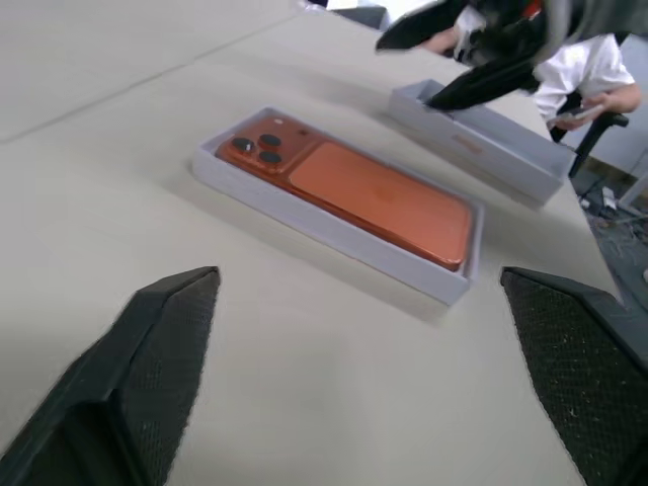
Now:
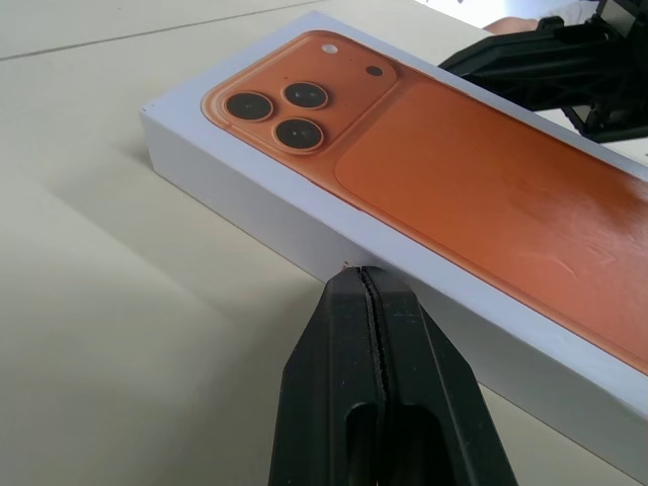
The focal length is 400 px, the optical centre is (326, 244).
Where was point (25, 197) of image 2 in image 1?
[118, 200]
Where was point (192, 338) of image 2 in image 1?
[223, 263]
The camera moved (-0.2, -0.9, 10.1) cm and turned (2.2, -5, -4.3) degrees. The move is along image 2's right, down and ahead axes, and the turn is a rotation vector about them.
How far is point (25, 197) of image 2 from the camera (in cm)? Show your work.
Match in image 1: (118, 200)
Lens distortion: small
With the camera's turn undone = (118, 200) rotated by (-2.2, 5, 4.3) degrees = (164, 203)
Disparity in x = 164 - 25 = 139 px
Pixels from centre = 164 - 326 = -162 px
Depth = (focal length * move right - pixels from centre * move ahead) / disparity = (400 * (-0.2) - (-162) * 10.1) / 139 = (-80 - (-1636.2)) / 139 = 1556.2 / 139 = 11.2 cm
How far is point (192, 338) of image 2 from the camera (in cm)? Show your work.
Match in image 1: (223, 263)
Lens distortion: small
With the camera's turn undone = (223, 263) rotated by (-2.2, 5, 4.3) degrees = (258, 272)
Disparity in x = 258 - 192 = 66 px
Pixels from centre = 258 - 326 = -68 px
Depth = (focal length * move right - pixels from centre * move ahead) / disparity = (400 * (-0.2) - (-68) * 10.1) / 66 = (-80 - (-686.8)) / 66 = 606.8 / 66 = 9.2 cm
